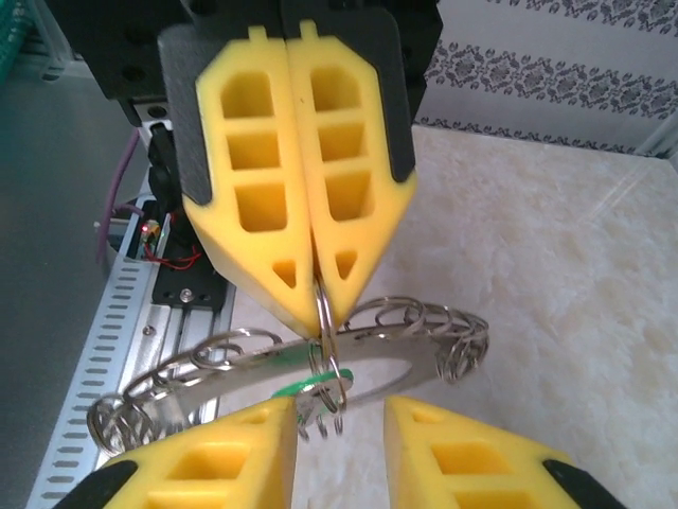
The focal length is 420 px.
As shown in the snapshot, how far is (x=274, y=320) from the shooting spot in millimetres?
429

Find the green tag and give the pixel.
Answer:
(301, 385)

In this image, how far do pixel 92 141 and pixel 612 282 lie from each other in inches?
27.39

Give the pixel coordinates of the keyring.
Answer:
(418, 318)

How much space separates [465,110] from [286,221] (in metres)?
0.716

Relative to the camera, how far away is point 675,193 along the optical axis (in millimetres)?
673

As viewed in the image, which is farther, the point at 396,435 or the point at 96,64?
the point at 96,64

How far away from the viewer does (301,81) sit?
89mm

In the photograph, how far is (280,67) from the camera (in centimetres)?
8.8

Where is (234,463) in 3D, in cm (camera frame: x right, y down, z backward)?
(-1.8, 3.6, -7.2)

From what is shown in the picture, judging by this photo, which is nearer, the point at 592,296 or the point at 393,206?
the point at 393,206

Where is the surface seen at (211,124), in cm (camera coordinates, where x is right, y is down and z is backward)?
(-2.6, -2.7, -8.5)

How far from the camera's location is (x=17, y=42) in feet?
1.907

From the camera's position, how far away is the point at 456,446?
71 mm

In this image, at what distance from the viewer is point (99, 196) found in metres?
0.482

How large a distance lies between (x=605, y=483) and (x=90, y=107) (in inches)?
29.28

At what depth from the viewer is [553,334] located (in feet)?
1.568

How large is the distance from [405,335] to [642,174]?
0.768 m

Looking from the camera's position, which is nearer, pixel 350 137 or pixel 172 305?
pixel 350 137
